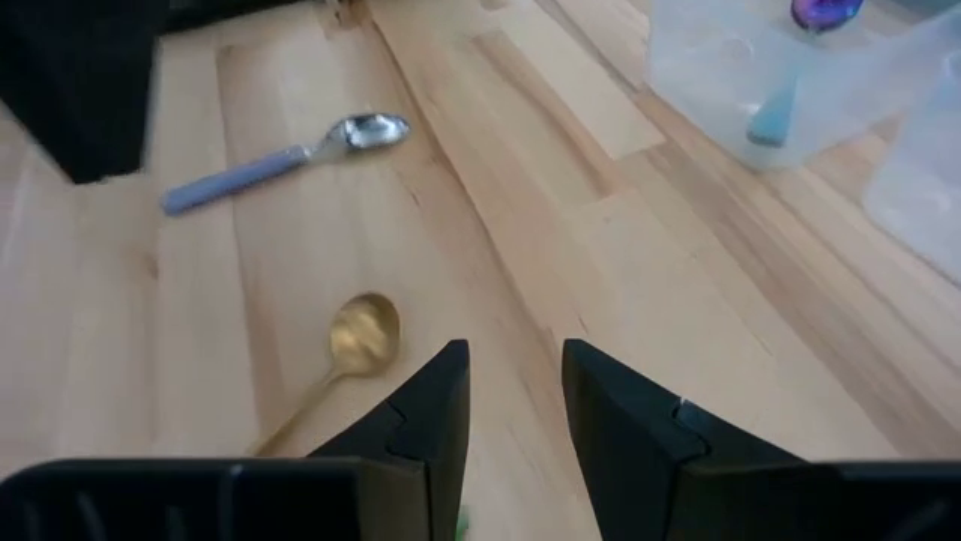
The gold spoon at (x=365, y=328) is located 5 inches from the end effector's fingertips.
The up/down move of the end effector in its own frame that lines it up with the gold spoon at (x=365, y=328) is 2 inches down.
